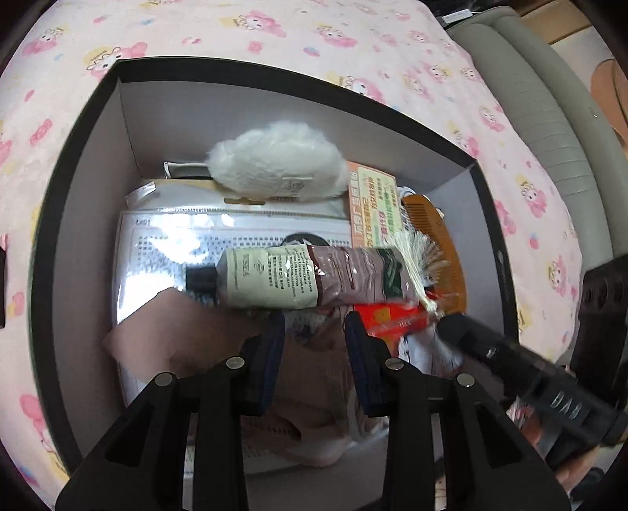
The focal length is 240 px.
Question: Does the spot at pixel <247, 319> appear closer to the camera than the spot at pixel <470, 130> in this picture? Yes or no?
Answer: Yes

Question: Roughly how far is the spot at pixel <136, 249> from the spot at pixel <247, 319> in the actual scene (cm)? No need to be exact. Answer in a sentence.
Answer: They're about 8 centimetres apart.

Question: From where this photo was taken, how far away is the spot at pixel <391, 161> (cm)? No need to be exact. Tell me briefly.
Answer: Estimated at 19 centimetres.

Question: What's the z-distance of the spot at pixel <136, 249> from the camera (cm)? No need to be exact. Tell me briefly.
Answer: Somewhere near 11 centimetres.

Question: Which is nearest the camera out of the spot at pixel <347, 335> and the spot at pixel <222, 214>? Answer in a sentence.
Answer: The spot at pixel <347, 335> is the nearer one.

Question: Compute the norm of the vector from the spot at pixel <222, 214> to the spot at pixel <347, 335>. (Unit: cm) No need to be exact. Tell me briefly.
Answer: 10 centimetres

